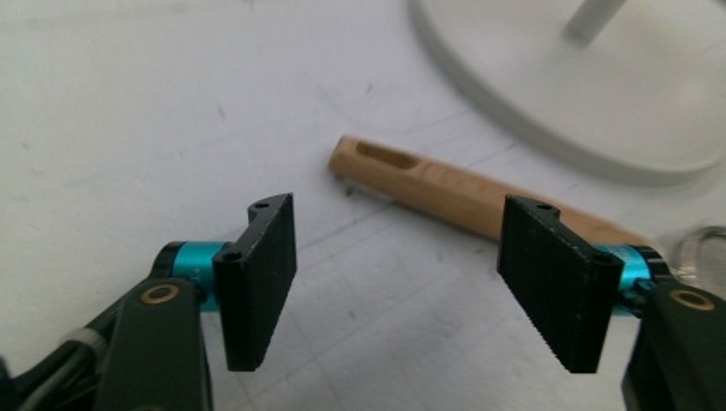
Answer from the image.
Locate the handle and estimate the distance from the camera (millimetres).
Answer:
(444, 194), 130 millimeters
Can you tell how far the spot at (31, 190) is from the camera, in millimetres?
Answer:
~109 millimeters.
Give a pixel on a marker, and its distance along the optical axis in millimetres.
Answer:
Marker not found.
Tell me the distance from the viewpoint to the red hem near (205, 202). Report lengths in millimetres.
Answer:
Can't see any red hem.
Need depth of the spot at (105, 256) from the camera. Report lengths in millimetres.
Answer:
~105 millimeters.
